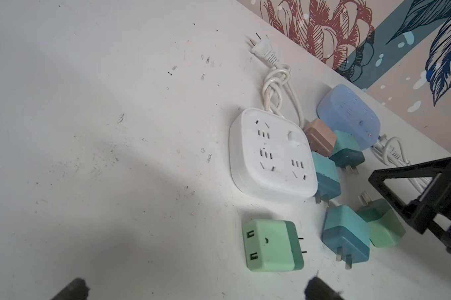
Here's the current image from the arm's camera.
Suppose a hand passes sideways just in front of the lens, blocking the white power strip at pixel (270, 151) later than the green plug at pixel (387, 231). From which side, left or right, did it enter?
right
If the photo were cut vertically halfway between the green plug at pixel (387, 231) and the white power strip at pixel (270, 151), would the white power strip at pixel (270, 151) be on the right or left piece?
left
